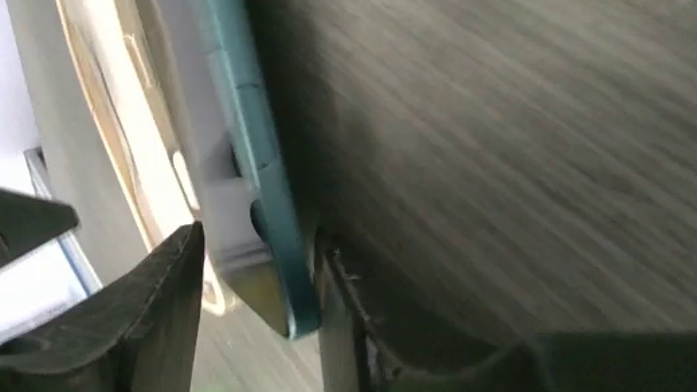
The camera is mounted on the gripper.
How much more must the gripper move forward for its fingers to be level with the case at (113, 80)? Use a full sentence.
The forward distance from the fingertips along the gripper's axis to the case at (113, 80) is 99 millimeters.
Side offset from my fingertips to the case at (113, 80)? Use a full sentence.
Seen from the wrist camera, the case at (113, 80) is offset from the fingertips by 61 millimeters left.
